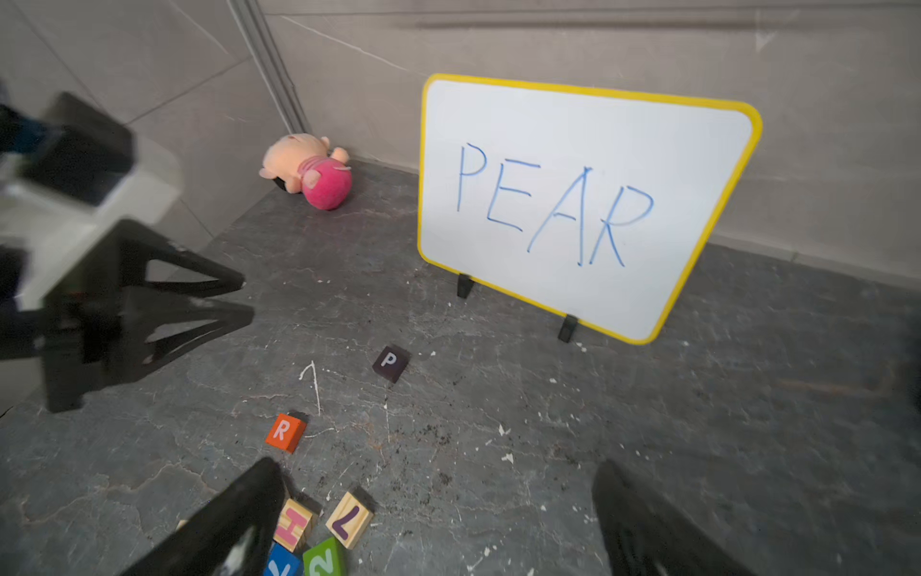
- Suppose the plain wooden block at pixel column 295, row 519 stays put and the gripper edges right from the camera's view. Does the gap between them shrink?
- no
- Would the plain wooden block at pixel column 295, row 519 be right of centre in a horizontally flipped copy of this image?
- yes
